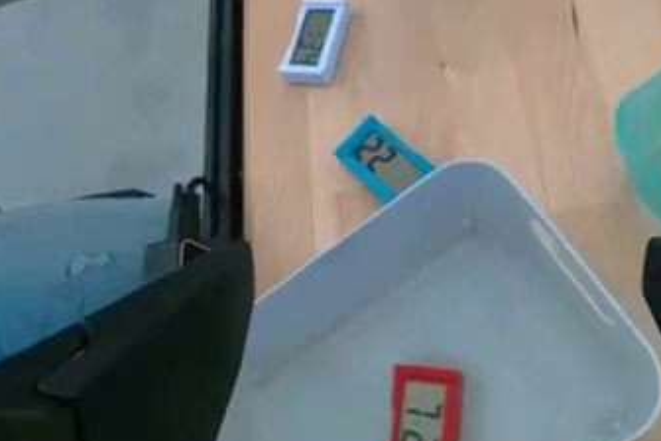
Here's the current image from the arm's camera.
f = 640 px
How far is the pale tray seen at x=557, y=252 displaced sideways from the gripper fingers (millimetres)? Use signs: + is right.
+64
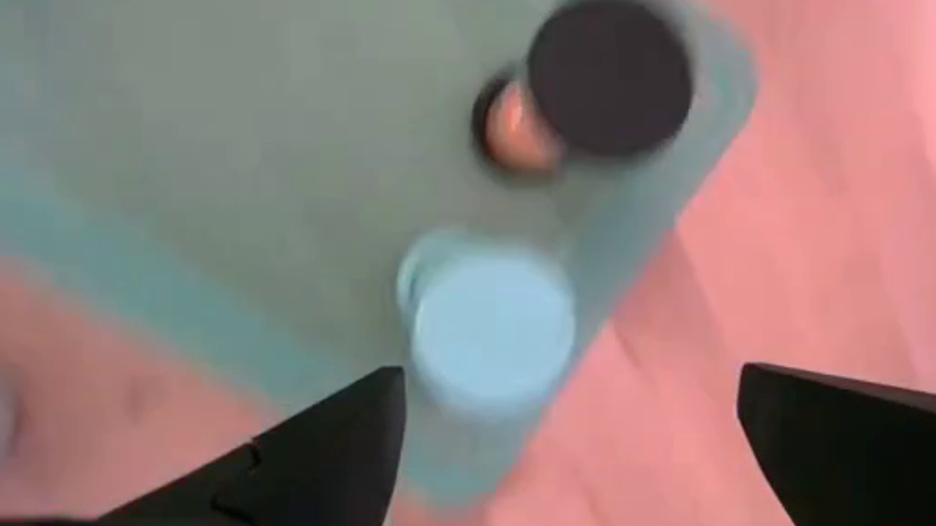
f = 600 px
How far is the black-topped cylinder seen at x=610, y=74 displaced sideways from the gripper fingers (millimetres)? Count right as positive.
+12
